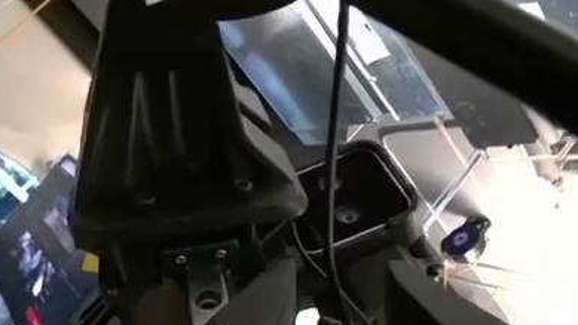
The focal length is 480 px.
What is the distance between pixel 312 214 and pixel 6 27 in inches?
127.31

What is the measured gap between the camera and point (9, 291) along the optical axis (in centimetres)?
97.8

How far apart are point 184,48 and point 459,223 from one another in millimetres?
3658

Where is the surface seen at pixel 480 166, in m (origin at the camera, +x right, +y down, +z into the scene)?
(1.194, 0.030, 2.969)

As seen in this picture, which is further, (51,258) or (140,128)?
(51,258)

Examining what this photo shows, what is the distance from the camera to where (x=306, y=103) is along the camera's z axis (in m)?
3.27

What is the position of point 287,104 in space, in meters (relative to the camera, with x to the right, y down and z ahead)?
(-0.008, -0.403, 3.427)

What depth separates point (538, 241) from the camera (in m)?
3.01

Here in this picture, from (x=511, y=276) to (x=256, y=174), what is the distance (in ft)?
12.27

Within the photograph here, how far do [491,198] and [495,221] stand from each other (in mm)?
226

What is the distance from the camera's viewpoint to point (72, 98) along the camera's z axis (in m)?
3.07

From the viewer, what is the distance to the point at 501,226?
3.21 meters

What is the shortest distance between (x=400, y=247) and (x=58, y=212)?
1.08 m

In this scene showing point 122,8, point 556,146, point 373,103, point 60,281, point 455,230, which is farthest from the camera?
point 455,230

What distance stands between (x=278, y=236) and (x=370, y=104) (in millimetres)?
2765

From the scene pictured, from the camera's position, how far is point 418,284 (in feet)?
0.29

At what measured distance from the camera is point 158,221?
0.12 meters

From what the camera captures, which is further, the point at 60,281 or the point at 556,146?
the point at 556,146

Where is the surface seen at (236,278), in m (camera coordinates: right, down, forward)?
(-0.015, 0.033, 0.134)

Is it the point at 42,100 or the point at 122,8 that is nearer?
the point at 122,8

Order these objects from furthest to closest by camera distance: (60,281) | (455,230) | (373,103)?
1. (455,230)
2. (373,103)
3. (60,281)

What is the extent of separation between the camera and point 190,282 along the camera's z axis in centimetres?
12.8

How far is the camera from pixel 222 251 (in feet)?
0.43
